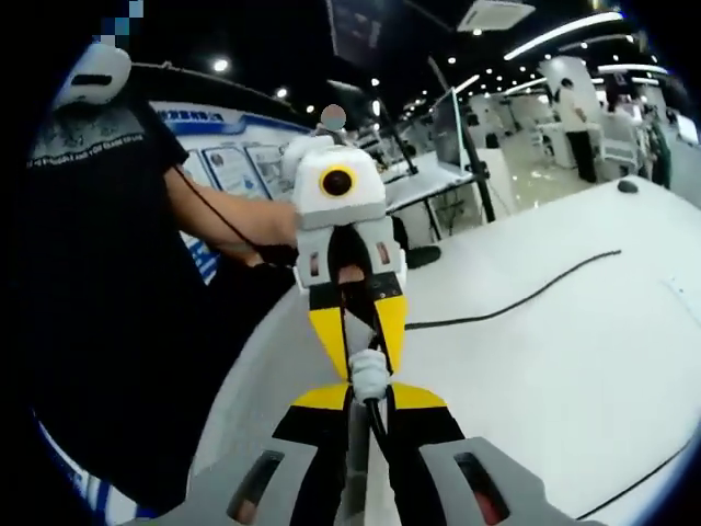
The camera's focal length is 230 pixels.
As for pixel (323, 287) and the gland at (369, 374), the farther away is pixel (323, 287).
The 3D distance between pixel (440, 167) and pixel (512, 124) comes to 5.218 meters.
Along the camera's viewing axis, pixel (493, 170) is 1.559 meters out.
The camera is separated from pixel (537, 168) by 2.966 meters.
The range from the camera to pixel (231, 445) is 0.162 meters.
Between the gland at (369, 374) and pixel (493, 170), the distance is 2.021 meters.
